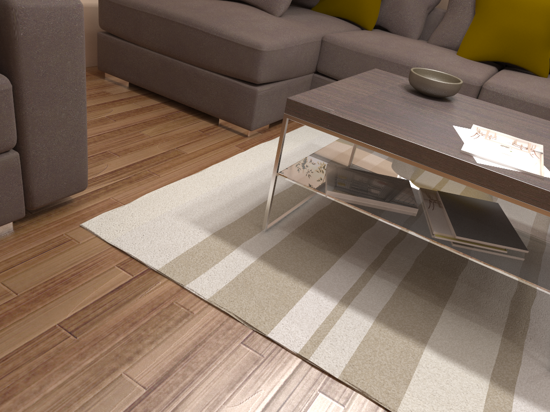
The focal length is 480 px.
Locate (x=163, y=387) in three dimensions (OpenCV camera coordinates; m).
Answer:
(-0.28, 0.46, 1.21)

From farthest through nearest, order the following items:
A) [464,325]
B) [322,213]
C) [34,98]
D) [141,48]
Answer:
[141,48], [322,213], [464,325], [34,98]

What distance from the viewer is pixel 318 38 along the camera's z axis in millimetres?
2936

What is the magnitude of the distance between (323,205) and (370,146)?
26.5 inches

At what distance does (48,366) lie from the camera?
47.5 inches

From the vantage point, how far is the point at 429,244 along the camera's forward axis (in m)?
2.04

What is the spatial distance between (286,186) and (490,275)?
96 centimetres

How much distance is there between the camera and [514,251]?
1579mm

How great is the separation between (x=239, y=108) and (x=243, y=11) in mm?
684

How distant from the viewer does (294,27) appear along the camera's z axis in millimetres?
2878

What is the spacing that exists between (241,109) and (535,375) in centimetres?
189

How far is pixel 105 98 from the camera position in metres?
2.89

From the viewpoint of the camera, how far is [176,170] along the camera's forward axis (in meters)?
2.24

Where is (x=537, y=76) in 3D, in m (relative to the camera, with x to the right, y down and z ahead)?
(1.58, -0.78, 2.86)

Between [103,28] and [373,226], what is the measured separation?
7.06 feet

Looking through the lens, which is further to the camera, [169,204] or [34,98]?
[169,204]

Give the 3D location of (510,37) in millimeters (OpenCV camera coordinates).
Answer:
(1420, -1018, 2871)

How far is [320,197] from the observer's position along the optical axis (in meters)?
2.23

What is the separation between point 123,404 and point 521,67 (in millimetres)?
3110

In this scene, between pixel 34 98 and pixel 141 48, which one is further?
pixel 141 48

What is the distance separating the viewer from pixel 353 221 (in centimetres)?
210

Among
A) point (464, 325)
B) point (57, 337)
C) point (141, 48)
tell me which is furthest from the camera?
point (141, 48)

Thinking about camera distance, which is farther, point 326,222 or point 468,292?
point 326,222
